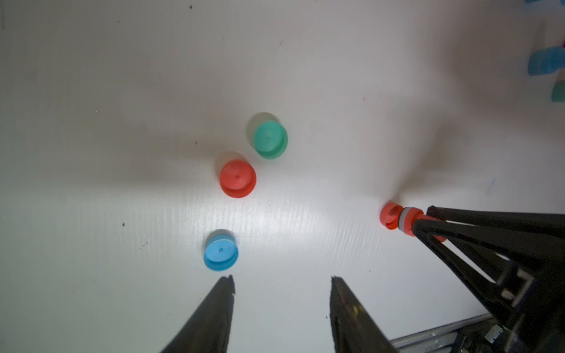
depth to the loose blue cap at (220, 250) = 15.7 centimeters
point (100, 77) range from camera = 11.1 centimeters
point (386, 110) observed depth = 18.0 centimeters
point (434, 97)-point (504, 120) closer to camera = point (434, 97)
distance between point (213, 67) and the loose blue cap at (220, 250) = 12.5 centimeters
